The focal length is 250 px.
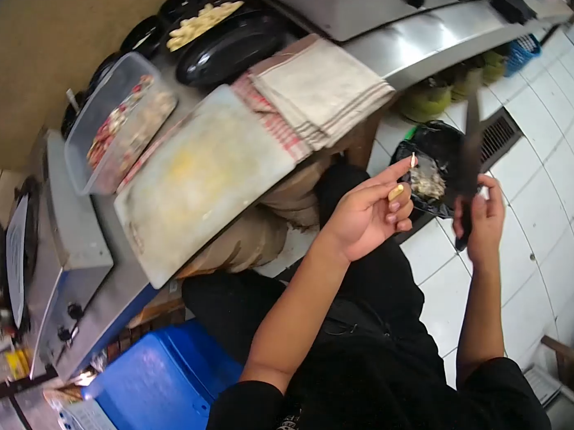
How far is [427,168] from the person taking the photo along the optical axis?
2.862ft

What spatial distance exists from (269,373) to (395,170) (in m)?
0.34

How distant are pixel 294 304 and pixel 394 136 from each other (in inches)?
47.42

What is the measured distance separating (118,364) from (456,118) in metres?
1.65

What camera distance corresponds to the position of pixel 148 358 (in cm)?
56.4

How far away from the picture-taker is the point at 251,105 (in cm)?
39.7

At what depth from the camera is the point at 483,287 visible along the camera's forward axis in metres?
0.28

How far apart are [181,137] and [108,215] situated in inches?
9.46

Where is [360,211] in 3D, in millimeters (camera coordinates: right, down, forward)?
(85, -4, 285)

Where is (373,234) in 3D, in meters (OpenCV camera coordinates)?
(0.113, 0.025, 0.313)

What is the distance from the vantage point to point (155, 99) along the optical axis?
42.3 cm

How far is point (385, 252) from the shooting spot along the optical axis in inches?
19.85

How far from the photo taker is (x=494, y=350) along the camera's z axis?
0.26 meters

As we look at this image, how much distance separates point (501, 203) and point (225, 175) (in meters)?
0.42

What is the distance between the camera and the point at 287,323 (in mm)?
328

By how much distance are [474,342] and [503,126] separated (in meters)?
1.20

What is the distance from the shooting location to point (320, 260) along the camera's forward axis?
31.9 cm

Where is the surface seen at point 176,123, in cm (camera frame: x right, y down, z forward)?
(-21.8, -18.3, 44.0)
